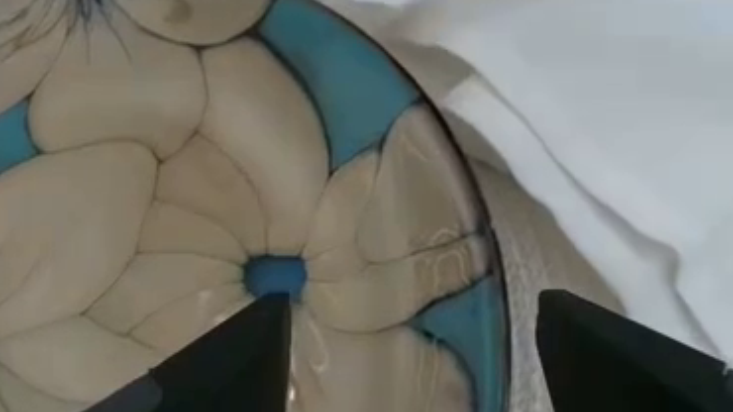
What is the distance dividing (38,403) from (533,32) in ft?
0.558

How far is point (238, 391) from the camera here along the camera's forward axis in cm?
7.5

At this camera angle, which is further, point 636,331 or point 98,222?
point 98,222

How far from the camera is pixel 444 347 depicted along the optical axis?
140 millimetres

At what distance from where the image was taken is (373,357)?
144 millimetres

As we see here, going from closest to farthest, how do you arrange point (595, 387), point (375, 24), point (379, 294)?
point (595, 387)
point (379, 294)
point (375, 24)

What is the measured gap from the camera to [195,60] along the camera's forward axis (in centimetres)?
18.3

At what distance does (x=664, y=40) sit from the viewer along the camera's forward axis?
200 mm

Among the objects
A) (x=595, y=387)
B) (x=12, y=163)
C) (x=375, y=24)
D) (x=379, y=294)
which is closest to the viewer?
(x=595, y=387)

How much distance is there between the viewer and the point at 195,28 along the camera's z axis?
0.186m

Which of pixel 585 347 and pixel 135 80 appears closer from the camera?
pixel 585 347

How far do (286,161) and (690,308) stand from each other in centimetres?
11.2

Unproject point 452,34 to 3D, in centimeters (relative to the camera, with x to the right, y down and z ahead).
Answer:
(2.6, -5.3, 19.7)

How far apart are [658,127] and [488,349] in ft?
0.307

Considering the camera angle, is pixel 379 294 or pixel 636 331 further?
pixel 379 294

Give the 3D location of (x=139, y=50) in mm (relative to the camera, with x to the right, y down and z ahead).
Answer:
(-65, -45, 183)

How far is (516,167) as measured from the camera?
177 mm

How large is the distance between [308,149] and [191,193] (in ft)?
0.107

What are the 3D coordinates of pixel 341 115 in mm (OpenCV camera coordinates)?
(-7, -24, 169)

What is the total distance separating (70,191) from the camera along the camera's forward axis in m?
0.170

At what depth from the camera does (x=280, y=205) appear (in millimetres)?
165

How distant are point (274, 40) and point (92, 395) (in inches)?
4.07
